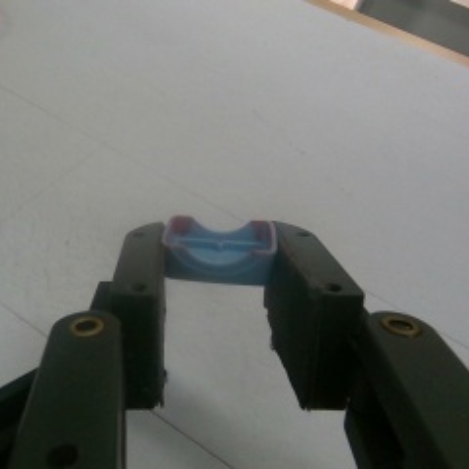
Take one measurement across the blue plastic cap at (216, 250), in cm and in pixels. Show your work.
Actual size ≈ 2.2 cm
Edges: (164, 248), (273, 254)
Apparent size = sqrt((273 - 164)^2 + (254 - 248)^2) = 109 px
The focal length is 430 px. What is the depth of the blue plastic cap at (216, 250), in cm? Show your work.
Distance from the camera = focal length * actual size / apparent size = 430 * 2.2 / 109 = 8.7 cm
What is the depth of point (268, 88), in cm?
27.2
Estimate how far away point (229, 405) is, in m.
0.136
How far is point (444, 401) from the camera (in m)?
0.052
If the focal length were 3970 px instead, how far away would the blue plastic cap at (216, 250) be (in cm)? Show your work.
Distance from the camera = focal length * actual size / apparent size = 3970 * 2.2 / 109 = 80.1 cm
